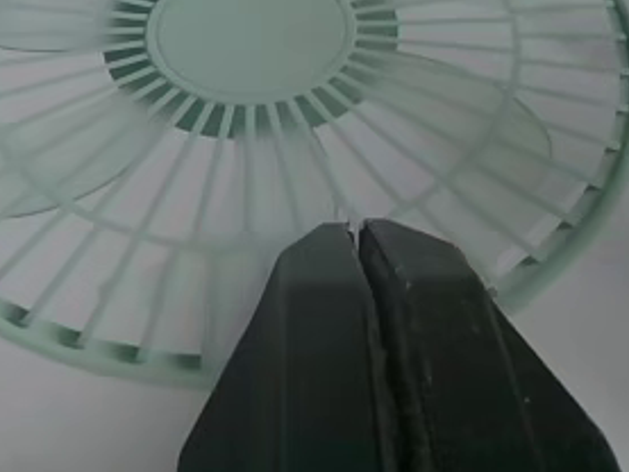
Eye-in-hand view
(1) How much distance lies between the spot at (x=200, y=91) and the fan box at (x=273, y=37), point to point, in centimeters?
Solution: Roughly 1.5cm
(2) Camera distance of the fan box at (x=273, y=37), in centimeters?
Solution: Roughly 12.9cm
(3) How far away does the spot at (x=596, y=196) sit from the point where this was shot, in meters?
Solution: Roughly 0.112m
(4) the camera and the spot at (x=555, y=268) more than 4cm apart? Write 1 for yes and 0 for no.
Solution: 1
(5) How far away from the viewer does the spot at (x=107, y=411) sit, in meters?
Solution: Roughly 0.095m
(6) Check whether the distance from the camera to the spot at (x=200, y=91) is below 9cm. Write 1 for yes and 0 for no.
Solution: 0
